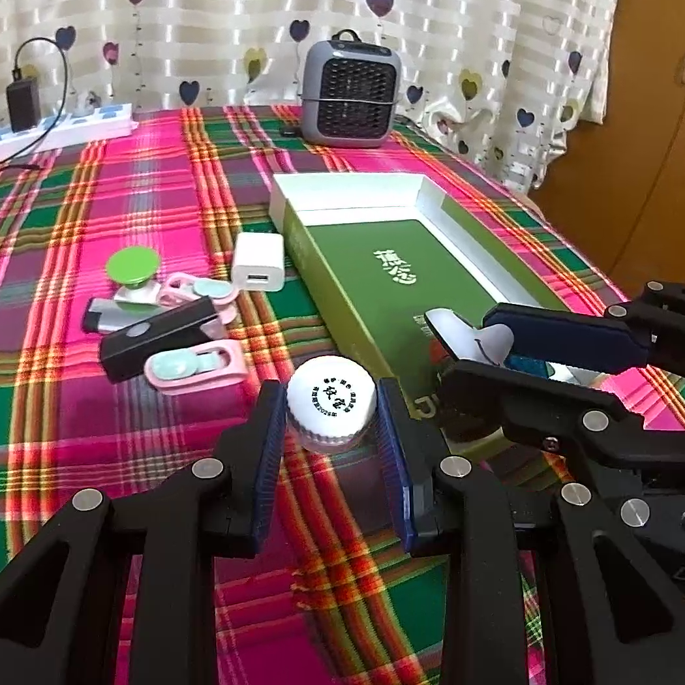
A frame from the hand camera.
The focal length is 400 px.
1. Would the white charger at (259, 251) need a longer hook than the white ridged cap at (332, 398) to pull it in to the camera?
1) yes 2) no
1
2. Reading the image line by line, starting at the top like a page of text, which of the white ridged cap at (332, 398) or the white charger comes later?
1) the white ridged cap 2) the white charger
1
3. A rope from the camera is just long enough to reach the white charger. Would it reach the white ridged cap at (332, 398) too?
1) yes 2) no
1
